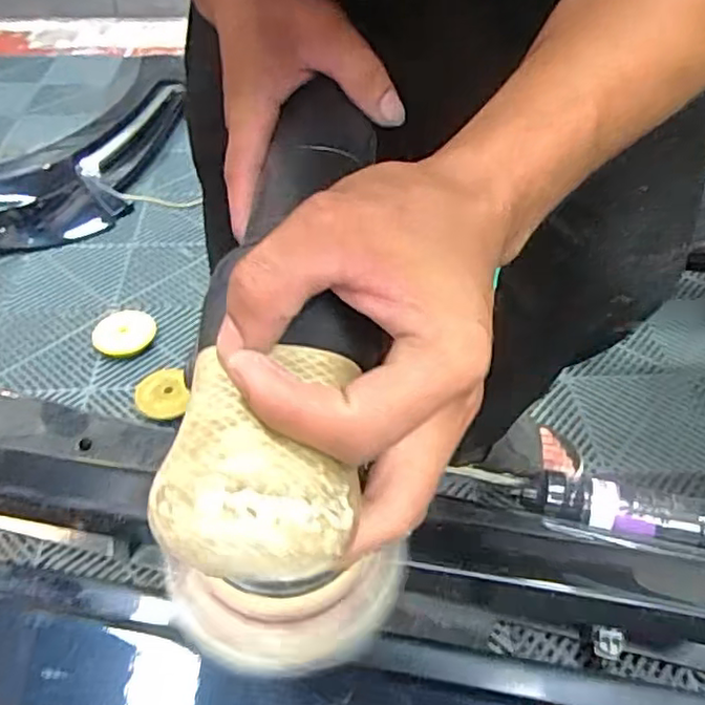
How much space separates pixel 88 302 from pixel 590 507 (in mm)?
903

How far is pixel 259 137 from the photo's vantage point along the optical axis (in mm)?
343

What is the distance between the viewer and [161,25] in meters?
2.177

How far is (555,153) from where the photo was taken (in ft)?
0.812

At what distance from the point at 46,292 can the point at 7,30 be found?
1.306 m

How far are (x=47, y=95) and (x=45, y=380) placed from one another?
112.0 centimetres

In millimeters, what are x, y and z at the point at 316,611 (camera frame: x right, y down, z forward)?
(-16, 114, 289)

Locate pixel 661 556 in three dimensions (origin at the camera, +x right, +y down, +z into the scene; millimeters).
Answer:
(380, 251, 811)

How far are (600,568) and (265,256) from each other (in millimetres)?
754

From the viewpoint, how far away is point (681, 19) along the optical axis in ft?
0.874

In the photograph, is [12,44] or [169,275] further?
[12,44]

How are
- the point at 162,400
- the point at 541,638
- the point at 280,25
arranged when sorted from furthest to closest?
the point at 162,400, the point at 541,638, the point at 280,25

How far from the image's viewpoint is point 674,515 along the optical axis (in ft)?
2.765

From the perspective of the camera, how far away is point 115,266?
126.6 cm

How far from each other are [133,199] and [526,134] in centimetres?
130.7

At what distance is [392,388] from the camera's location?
0.189 meters

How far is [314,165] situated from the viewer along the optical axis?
0.346 metres

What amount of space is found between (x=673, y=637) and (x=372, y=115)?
715mm

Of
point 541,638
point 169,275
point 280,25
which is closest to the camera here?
point 280,25

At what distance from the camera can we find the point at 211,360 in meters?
0.224

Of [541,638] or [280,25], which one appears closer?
[280,25]

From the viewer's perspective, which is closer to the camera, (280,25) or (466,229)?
(466,229)

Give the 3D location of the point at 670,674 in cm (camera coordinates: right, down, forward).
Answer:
(37.2, 37.6, 77.1)
